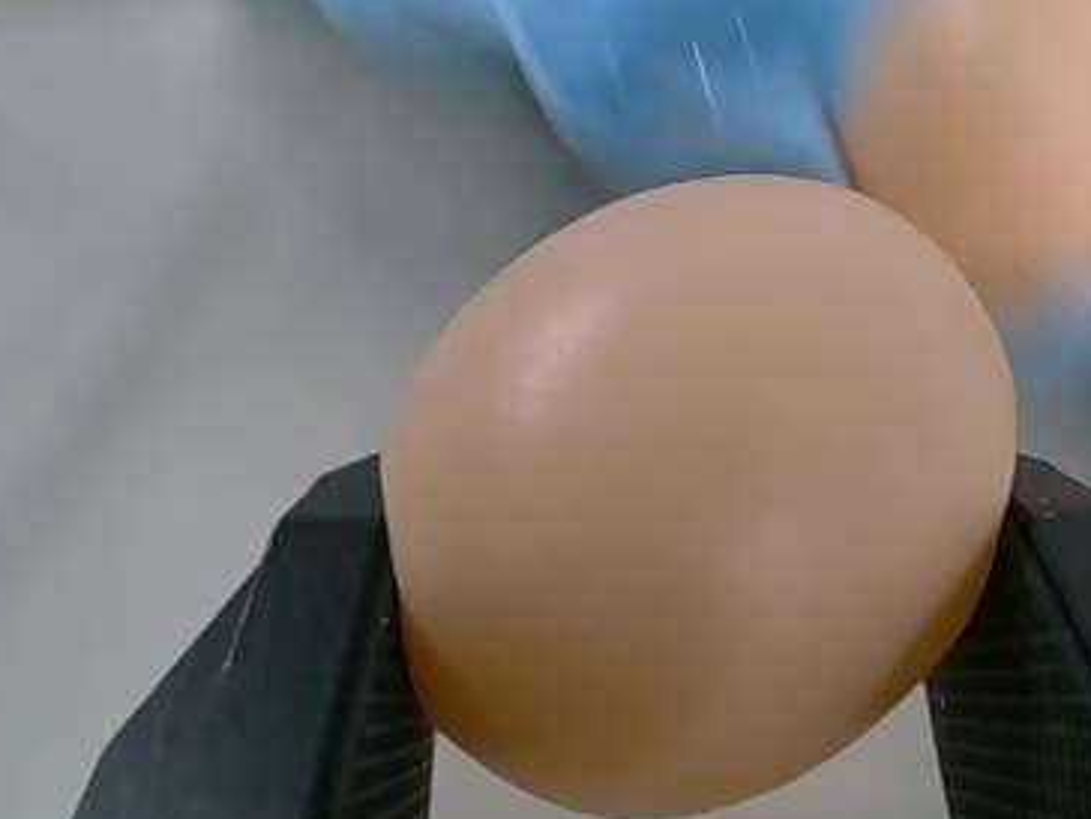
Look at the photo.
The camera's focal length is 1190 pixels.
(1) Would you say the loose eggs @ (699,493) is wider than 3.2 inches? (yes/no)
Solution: no
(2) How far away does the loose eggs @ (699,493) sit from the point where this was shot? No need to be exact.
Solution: around 3 inches
